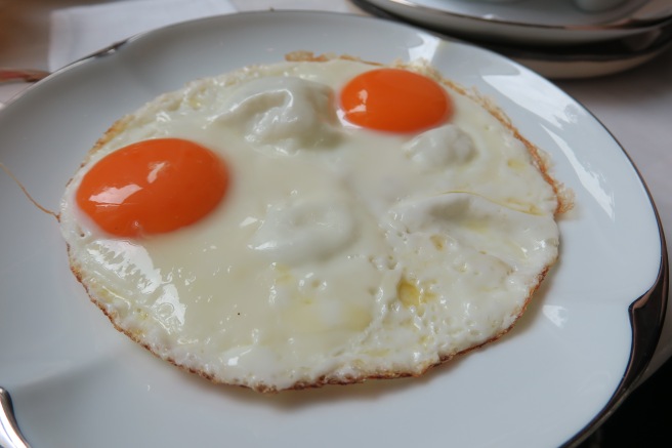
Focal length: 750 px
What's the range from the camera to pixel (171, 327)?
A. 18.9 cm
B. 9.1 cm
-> A
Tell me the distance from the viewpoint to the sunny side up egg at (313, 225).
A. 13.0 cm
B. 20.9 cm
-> B
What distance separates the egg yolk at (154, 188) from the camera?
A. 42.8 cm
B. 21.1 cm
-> B
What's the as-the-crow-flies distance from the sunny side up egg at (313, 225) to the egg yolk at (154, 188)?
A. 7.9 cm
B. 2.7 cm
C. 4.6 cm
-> C
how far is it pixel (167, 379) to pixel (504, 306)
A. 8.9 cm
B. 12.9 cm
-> A
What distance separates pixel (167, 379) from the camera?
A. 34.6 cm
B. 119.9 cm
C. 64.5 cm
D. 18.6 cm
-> D
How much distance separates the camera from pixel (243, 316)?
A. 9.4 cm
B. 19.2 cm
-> B
